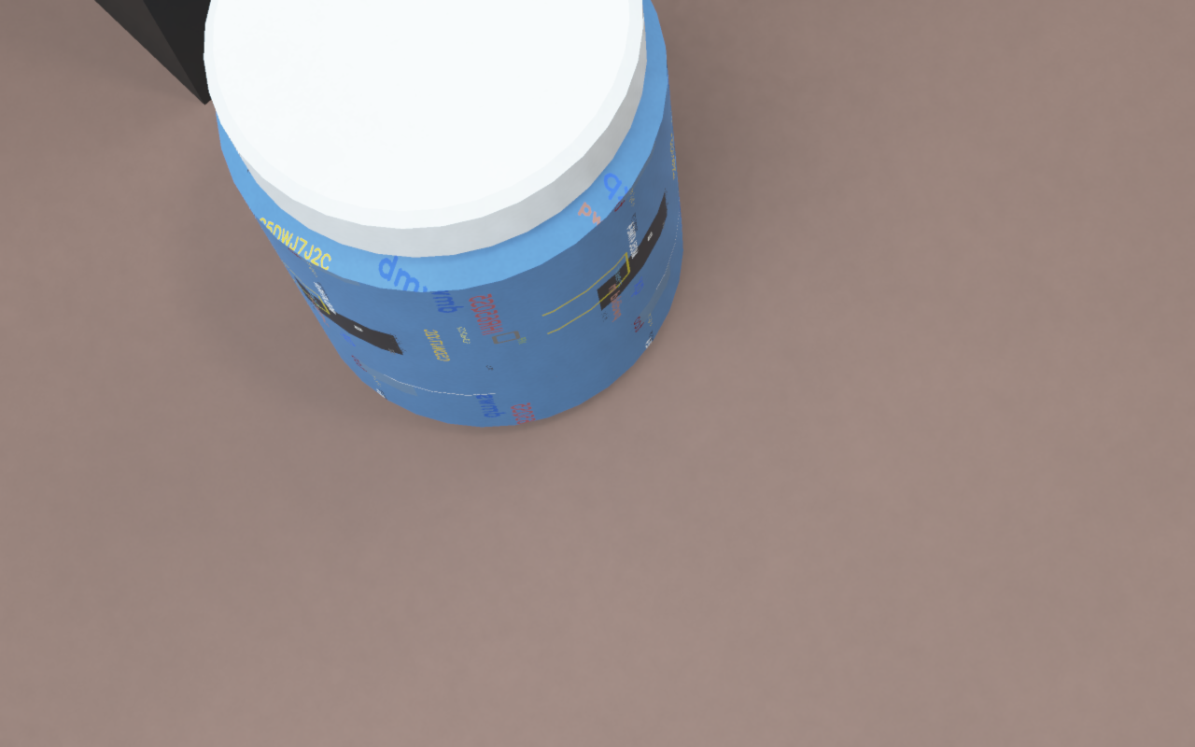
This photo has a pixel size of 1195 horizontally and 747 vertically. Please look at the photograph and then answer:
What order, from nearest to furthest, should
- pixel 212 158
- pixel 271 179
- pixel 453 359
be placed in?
pixel 271 179
pixel 453 359
pixel 212 158

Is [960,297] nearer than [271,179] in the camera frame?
No

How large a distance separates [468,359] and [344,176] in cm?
5.5

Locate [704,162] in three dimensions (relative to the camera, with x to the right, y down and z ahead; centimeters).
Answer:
(2.2, -4.4, 38.6)

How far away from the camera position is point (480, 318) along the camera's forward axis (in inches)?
12.22

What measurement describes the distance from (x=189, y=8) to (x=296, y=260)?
0.297ft

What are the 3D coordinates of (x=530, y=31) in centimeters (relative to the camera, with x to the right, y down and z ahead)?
(-1.0, -5.3, 29.0)

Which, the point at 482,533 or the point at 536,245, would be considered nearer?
the point at 536,245

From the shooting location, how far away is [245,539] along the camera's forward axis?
366 millimetres

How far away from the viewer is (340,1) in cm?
29.4

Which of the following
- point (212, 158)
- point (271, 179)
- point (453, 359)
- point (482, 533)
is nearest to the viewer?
point (271, 179)

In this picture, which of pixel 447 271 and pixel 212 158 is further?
pixel 212 158

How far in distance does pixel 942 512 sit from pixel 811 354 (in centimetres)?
4.1

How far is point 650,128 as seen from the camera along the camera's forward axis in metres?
0.30

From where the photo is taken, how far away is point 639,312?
1.141 feet

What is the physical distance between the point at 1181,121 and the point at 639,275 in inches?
4.97

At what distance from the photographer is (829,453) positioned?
362 mm

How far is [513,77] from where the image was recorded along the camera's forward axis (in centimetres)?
28.7

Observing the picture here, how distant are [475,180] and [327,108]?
27mm

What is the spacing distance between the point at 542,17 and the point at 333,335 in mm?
85

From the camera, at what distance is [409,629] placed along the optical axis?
1.172ft

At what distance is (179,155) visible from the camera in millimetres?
396

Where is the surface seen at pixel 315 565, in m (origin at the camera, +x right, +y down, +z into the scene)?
(-0.055, 0.038, 0.363)
